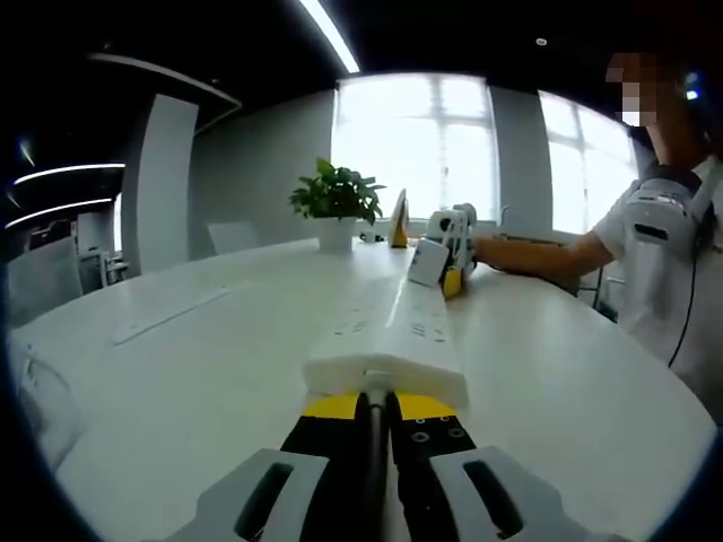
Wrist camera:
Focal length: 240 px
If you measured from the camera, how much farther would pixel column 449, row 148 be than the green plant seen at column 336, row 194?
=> The distance from the camera to pixel column 449, row 148 exceeds that to the green plant seen at column 336, row 194 by 1.25 m.
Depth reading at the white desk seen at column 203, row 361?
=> Looking through the camera, the white desk seen at column 203, row 361 is about 0.16 m away.
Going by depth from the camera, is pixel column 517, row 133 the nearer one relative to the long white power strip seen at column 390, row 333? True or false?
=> False.
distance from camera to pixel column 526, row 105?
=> Looking through the camera, pixel column 526, row 105 is about 1.67 m away.
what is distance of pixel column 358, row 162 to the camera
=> From the viewpoint of this photo, pixel column 358, row 162 is 2.34 m away.
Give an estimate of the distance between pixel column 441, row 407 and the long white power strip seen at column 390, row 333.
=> Measured in 3D, the distance from pixel column 441, row 407 to the long white power strip seen at column 390, row 333 is 0.05 m.
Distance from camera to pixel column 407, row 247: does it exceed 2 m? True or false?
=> False.
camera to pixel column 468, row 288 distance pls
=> The range from the camera to pixel column 468, row 288 is 0.37 m.
